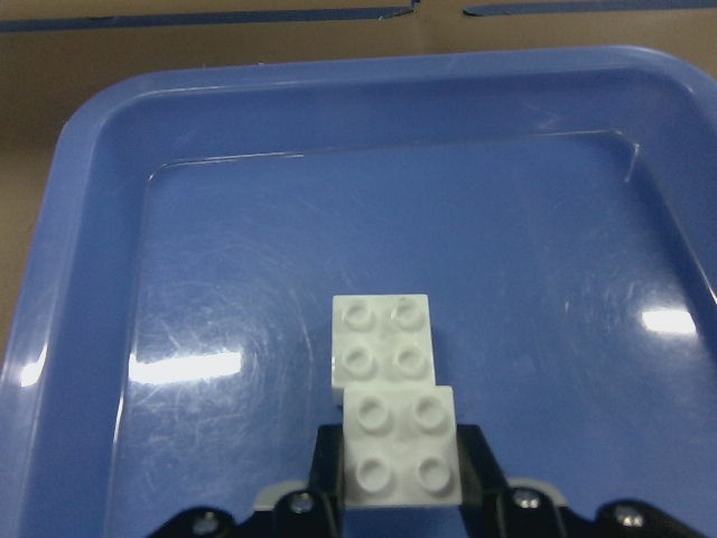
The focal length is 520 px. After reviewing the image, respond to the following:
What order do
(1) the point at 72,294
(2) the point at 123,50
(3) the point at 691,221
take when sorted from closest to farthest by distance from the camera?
(1) the point at 72,294
(3) the point at 691,221
(2) the point at 123,50

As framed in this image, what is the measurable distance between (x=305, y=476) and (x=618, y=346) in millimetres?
119

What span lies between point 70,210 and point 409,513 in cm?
15.2

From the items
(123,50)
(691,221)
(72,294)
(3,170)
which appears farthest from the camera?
(123,50)

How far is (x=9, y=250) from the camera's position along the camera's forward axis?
208 mm

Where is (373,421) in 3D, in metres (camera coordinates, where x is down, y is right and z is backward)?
(0.044, 0.004, -0.149)

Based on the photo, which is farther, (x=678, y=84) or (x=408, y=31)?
(x=408, y=31)

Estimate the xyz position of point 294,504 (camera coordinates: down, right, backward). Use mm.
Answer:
(50, -14, -111)

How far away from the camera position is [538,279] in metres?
0.202

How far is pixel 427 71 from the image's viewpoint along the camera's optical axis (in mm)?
220

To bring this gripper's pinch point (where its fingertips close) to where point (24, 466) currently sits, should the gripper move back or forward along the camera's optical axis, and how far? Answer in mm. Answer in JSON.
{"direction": "back", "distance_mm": 22}

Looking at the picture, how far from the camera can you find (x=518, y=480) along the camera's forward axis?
16.0 cm

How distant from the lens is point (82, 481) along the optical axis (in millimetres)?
156

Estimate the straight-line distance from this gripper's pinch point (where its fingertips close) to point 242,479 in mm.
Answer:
50

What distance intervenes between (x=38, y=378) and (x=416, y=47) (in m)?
0.230

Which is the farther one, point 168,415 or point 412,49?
point 412,49

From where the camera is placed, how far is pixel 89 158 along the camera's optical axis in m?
0.194

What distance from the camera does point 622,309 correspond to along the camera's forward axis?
0.196 metres

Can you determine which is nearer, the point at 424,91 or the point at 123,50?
the point at 424,91

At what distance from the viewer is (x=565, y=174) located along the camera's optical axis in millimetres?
230

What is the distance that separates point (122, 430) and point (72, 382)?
24 mm

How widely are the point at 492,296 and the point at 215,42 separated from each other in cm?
19.8

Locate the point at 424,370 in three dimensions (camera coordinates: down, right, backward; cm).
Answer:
(3.1, 2.0, -16.1)

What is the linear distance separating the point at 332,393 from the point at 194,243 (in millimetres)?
83

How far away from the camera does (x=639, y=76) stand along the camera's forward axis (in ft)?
0.734

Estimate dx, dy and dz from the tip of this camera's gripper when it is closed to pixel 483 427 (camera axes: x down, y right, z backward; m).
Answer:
(-0.005, 0.029, -0.013)

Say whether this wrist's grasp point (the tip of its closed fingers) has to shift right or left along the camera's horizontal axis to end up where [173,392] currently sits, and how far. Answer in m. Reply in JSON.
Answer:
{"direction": "left", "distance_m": 0.076}
